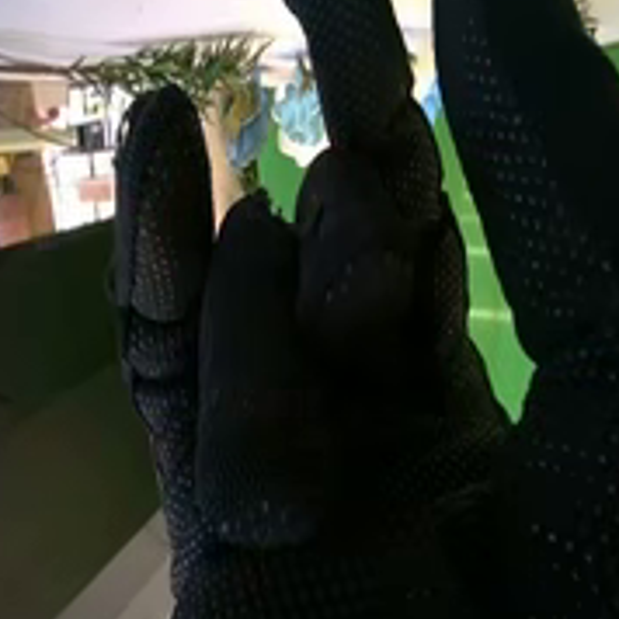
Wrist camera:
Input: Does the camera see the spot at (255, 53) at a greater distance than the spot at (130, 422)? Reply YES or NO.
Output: NO
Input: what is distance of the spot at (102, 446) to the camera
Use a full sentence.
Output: The distance between the camera and the spot at (102, 446) comes out to 756 mm.
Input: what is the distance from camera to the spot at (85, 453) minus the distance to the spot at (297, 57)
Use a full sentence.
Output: The distance from the camera to the spot at (85, 453) exceeds that to the spot at (297, 57) by 489 mm.
